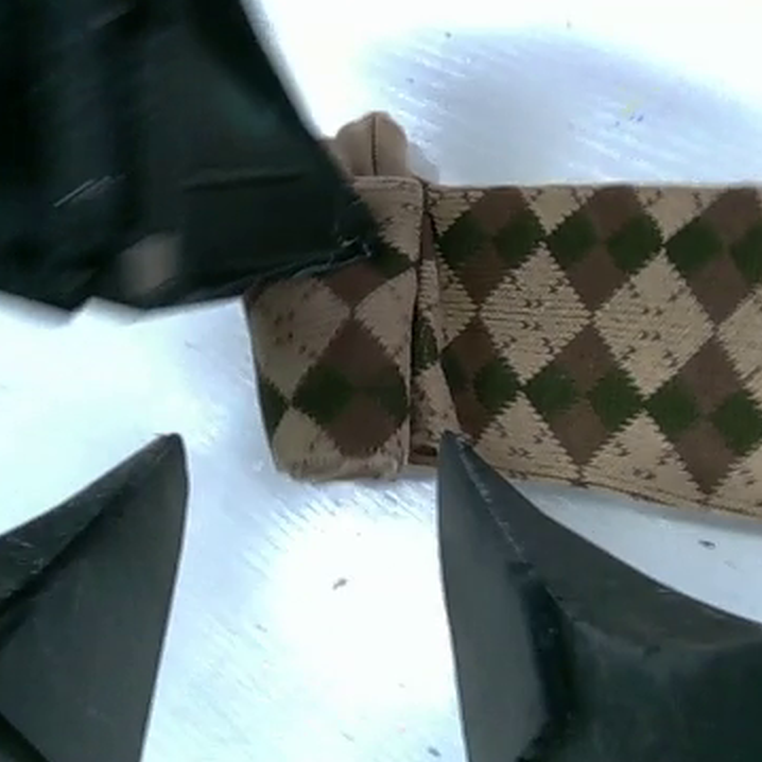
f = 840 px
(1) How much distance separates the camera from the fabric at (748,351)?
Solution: Approximately 190 millimeters
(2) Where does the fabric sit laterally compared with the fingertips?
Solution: 99 millimeters to the right
